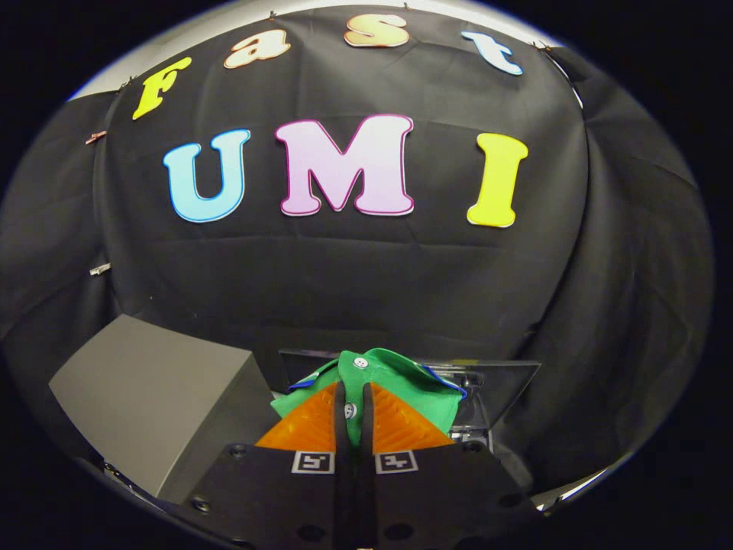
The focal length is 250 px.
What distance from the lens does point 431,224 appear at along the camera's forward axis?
0.675 m

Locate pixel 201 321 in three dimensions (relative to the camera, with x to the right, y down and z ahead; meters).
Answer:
(-0.712, 0.225, 0.892)

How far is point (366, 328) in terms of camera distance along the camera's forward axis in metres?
0.867

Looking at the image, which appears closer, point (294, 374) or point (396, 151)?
point (294, 374)

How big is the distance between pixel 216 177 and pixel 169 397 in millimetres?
686

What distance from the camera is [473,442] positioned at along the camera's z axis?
67mm

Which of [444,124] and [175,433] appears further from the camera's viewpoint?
[444,124]

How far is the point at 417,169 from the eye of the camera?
598 millimetres

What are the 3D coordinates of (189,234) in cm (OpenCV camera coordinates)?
(-60.3, -16.6, 69.4)

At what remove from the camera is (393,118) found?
0.526m

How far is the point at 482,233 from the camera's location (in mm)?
678

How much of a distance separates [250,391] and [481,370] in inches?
12.80

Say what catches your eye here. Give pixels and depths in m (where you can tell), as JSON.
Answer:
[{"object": "clear lid", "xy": [503, 382]}, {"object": "black cloth wall", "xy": [350, 290], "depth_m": 0.792}, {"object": "green shirt", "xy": [396, 374]}, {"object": "grey box", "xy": [159, 396]}]

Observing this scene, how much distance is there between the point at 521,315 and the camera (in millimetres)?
821

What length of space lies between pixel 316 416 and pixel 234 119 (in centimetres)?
81.3

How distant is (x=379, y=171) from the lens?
60.6cm

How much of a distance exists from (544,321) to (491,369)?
74.8 centimetres

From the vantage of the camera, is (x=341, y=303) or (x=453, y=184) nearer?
(x=453, y=184)
